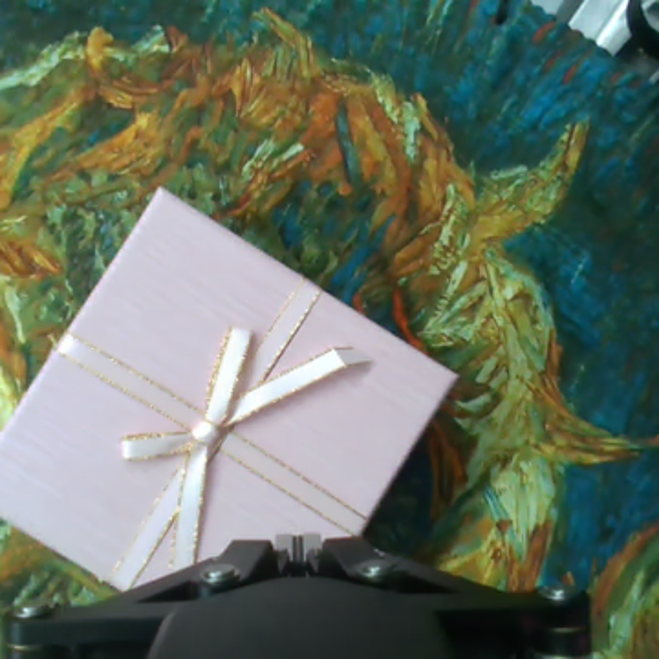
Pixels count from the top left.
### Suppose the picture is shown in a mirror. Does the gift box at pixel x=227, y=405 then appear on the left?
no

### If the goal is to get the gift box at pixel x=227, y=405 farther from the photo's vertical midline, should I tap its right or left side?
right

